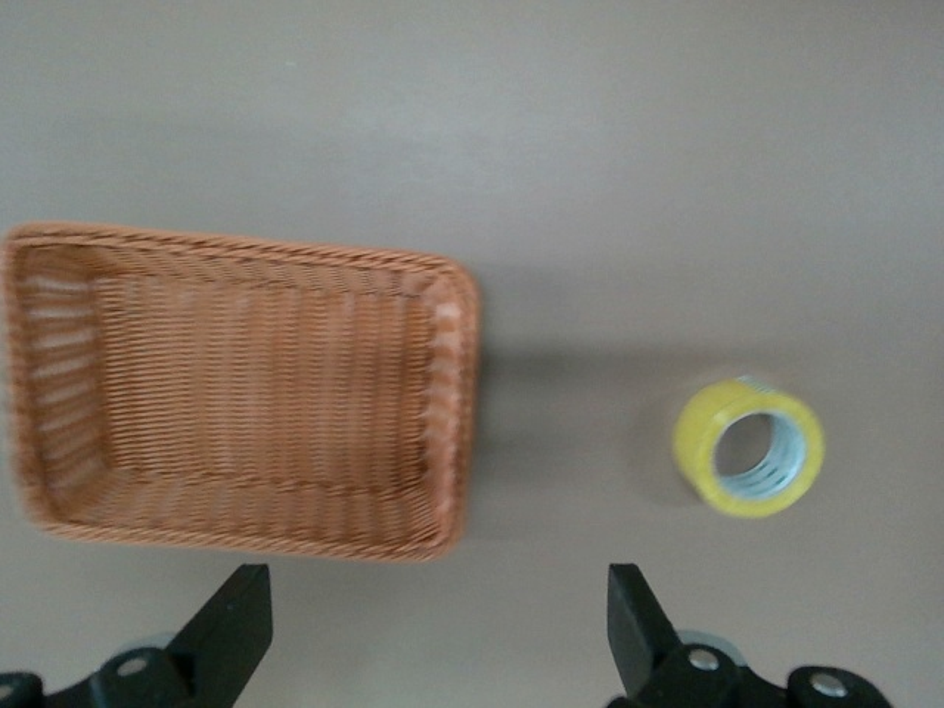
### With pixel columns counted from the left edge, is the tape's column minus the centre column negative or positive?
positive

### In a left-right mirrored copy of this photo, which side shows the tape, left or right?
left

